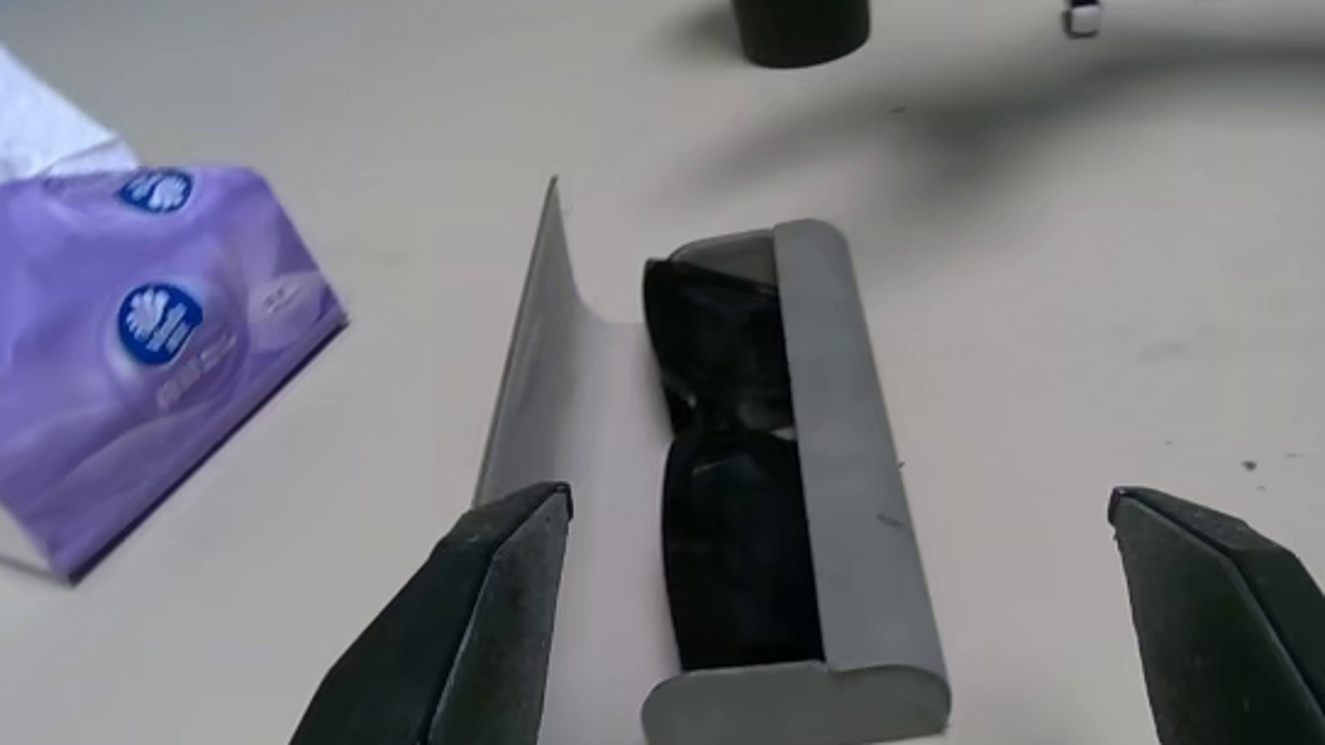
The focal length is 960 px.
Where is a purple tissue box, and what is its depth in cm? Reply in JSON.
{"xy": [145, 304], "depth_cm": 27.0}
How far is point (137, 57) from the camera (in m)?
0.67
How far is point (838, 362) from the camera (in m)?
0.23
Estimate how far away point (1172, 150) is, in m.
0.32
